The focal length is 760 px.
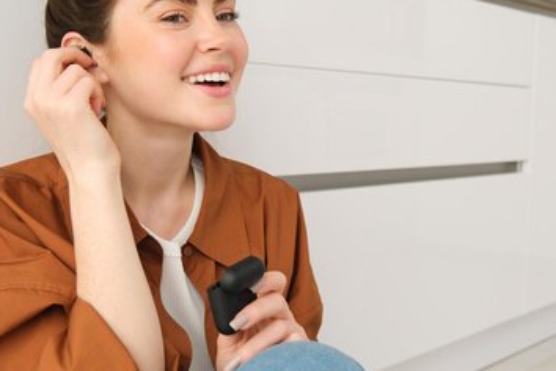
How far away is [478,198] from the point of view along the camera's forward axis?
1.76 metres

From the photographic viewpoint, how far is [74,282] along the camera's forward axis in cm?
71

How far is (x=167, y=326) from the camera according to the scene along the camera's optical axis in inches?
32.1

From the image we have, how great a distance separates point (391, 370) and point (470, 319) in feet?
0.80

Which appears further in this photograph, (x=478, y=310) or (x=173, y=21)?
(x=478, y=310)

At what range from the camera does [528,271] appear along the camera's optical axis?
1.98 meters

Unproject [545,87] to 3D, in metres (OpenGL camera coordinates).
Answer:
(0.69, 0.25, -1.97)

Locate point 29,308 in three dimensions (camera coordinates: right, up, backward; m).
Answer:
(-0.22, -0.11, -0.67)

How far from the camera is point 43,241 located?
29.1 inches

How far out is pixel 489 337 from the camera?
6.50 feet

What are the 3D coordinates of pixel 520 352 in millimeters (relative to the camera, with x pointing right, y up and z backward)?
(661, -455, -2118)

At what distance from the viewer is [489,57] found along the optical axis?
1.74m

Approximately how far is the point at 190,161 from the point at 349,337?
599 mm

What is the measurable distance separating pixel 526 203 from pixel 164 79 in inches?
53.7

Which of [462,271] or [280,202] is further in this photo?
[462,271]

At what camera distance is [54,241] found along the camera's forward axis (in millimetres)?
740

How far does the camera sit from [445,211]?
5.45 feet

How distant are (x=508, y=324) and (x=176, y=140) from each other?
142cm

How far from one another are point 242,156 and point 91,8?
0.44m

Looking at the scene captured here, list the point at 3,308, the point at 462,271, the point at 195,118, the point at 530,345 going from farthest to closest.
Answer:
the point at 530,345 > the point at 462,271 > the point at 195,118 > the point at 3,308

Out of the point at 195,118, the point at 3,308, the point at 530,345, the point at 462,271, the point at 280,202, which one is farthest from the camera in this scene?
the point at 530,345

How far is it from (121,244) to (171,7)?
0.91 ft

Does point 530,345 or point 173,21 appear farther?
point 530,345
